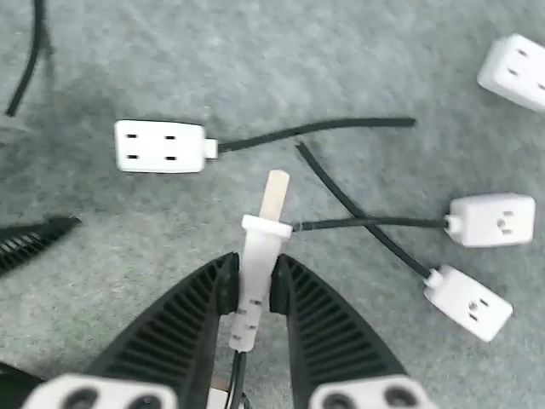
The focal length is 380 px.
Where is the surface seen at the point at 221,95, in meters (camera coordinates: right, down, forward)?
(-0.036, -0.069, 0.240)

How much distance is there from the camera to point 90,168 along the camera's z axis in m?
0.243

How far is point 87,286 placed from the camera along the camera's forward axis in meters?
0.257

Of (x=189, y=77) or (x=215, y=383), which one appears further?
(x=215, y=383)

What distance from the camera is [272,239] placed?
12.5cm

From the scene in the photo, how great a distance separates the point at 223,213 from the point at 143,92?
89 millimetres

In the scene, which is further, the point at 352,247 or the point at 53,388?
the point at 352,247

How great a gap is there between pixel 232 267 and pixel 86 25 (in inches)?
7.46

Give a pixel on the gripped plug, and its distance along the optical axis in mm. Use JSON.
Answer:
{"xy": [256, 256], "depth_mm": 126}

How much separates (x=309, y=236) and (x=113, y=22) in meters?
0.178

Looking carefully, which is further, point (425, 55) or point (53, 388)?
point (425, 55)

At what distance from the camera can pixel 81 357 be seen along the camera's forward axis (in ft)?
0.870

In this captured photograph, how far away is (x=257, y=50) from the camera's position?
23.7 cm

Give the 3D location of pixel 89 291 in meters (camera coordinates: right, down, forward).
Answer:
(-0.127, 0.058, 0.258)

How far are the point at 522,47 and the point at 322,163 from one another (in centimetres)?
13.8

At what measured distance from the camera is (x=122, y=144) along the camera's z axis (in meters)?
0.227

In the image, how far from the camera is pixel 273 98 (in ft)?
0.794

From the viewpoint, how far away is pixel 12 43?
22.5cm
